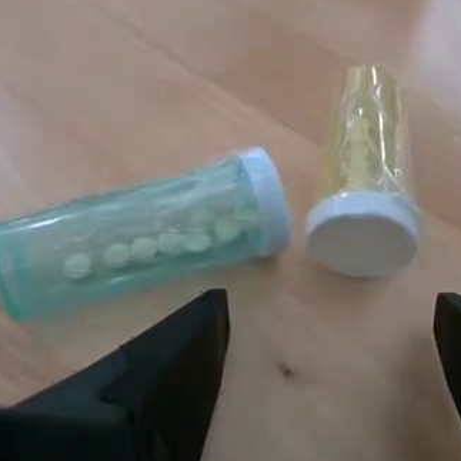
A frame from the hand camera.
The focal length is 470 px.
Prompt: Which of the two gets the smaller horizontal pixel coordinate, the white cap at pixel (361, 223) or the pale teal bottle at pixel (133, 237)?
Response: The pale teal bottle

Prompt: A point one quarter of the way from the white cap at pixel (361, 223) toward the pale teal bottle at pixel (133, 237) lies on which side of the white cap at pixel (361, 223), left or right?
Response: Left

